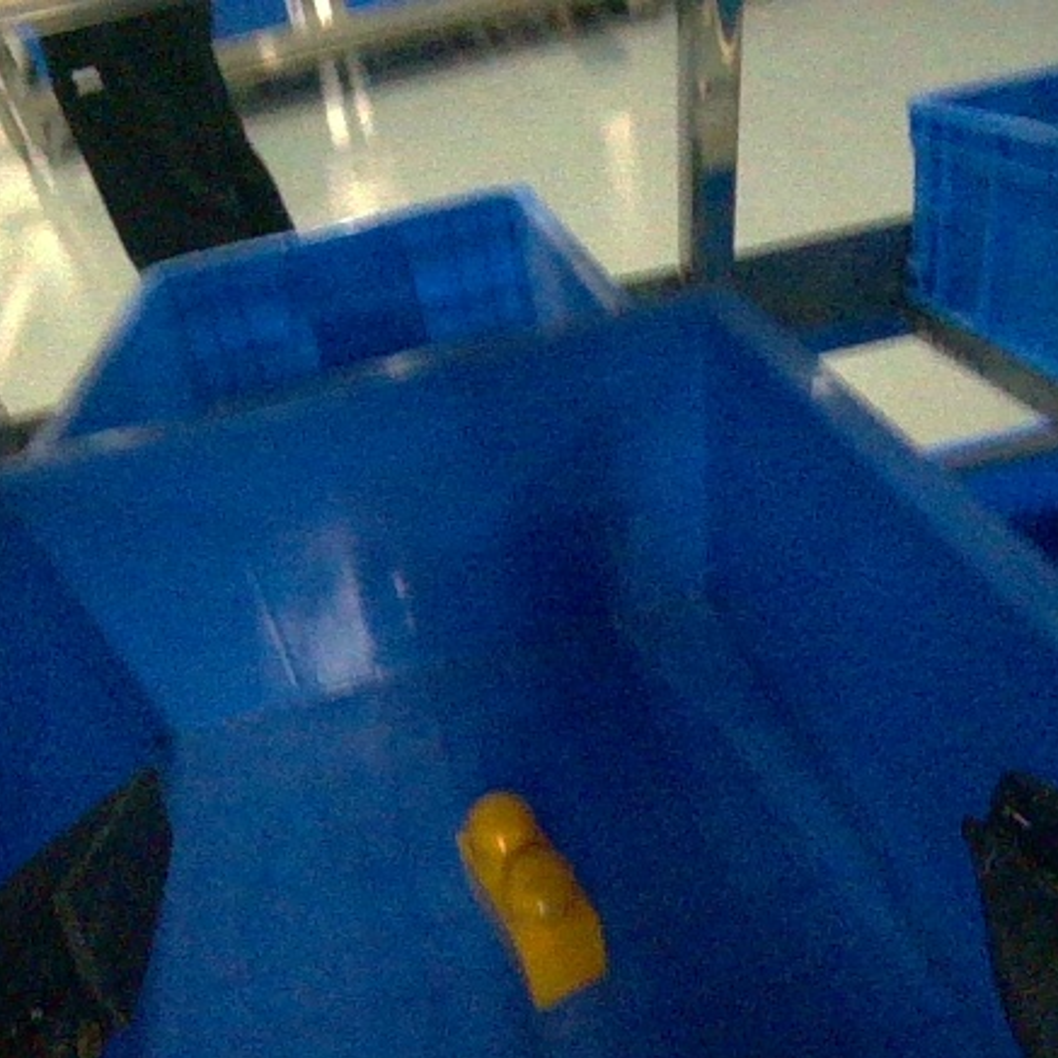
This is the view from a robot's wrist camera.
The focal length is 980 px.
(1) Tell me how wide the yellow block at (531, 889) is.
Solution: Roughly 3.4 cm
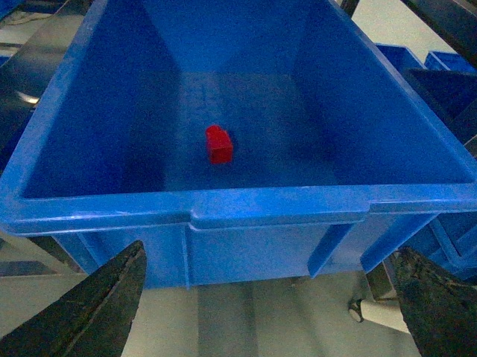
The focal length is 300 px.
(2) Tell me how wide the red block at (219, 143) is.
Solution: Roughly 3.6 cm
